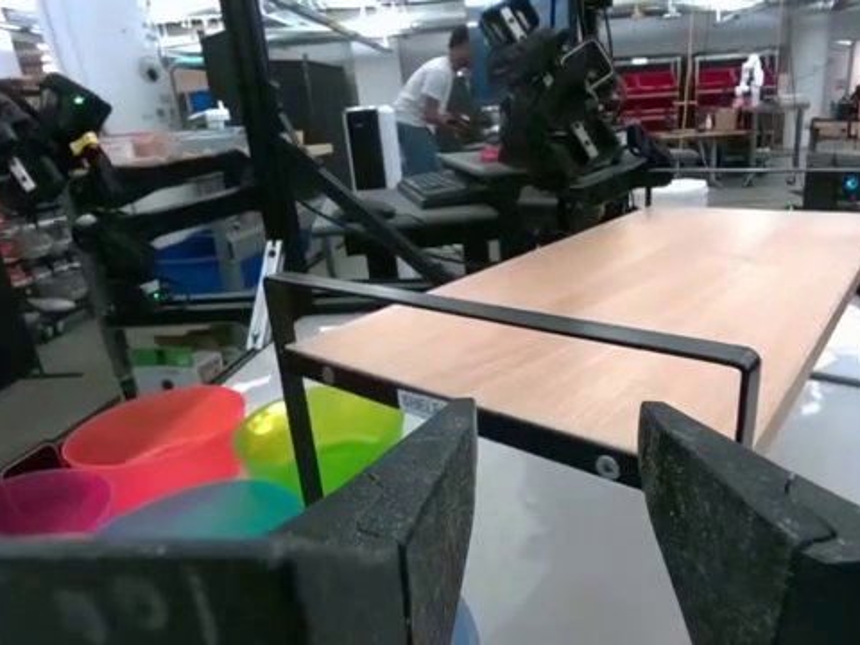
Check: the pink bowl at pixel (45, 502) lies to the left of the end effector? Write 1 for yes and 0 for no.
1
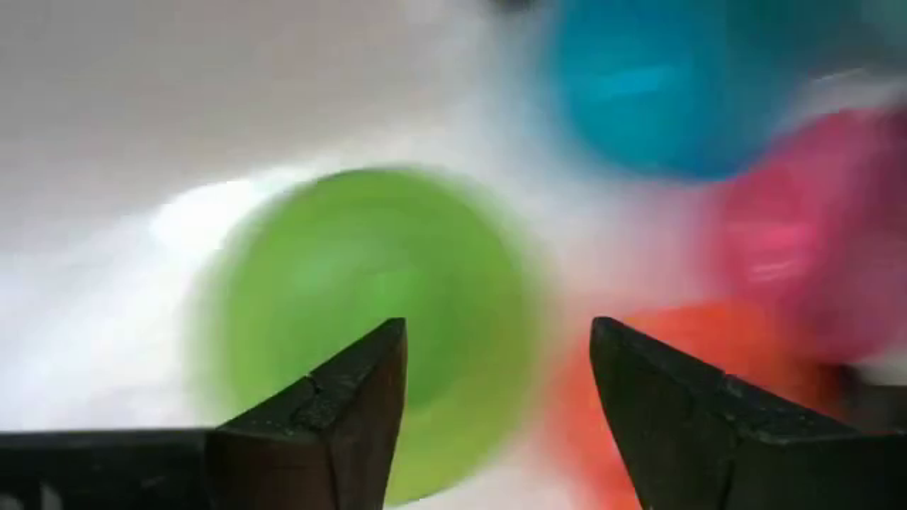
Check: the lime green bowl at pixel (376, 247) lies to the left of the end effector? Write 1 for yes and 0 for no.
1
